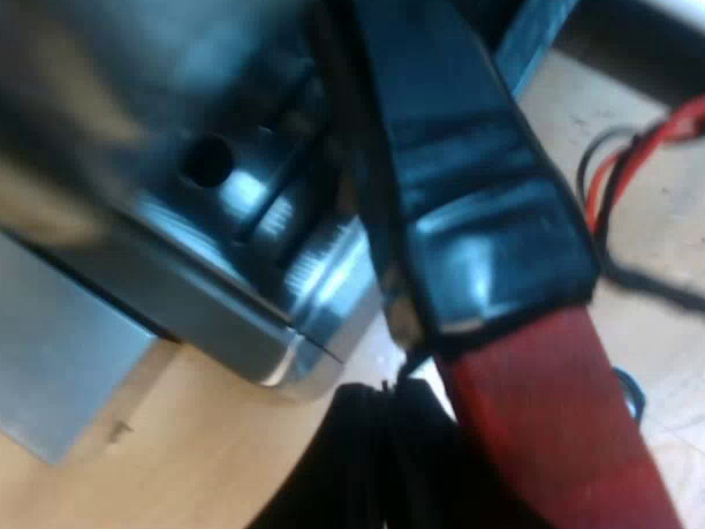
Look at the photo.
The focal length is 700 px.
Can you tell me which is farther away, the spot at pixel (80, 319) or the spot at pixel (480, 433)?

the spot at pixel (80, 319)

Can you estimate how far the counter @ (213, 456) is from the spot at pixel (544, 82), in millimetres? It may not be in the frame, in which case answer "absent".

about 209 millimetres

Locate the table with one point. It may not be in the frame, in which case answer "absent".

(179, 445)

